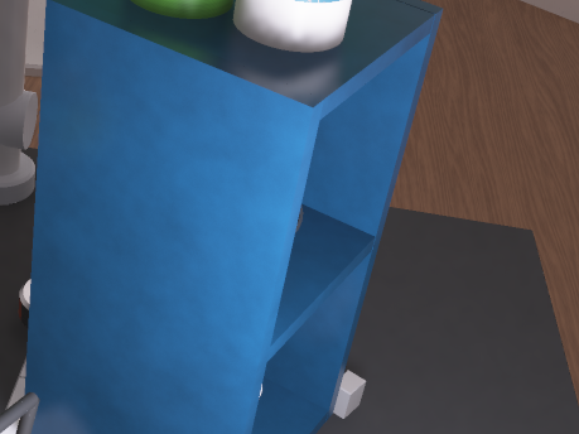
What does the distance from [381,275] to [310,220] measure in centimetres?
39.5

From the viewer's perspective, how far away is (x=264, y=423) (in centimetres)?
116.6

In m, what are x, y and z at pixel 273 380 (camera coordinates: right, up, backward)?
(-0.018, -0.179, -1.220)

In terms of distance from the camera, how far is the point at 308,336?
1.17 meters

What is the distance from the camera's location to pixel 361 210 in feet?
3.50

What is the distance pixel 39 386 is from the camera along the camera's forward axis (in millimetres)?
1053

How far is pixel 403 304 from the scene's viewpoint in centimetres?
140.9

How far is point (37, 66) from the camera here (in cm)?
227.3

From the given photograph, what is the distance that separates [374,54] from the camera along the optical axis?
85.9 centimetres

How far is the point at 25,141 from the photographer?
4.602 ft

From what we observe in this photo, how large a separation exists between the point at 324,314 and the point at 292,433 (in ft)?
0.43

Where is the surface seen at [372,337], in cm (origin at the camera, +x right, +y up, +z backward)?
(10.0, -14.5, -134.4)

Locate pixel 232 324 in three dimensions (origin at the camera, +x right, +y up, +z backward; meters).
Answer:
(-0.046, -0.087, -0.895)

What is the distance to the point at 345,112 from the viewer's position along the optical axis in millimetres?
1029
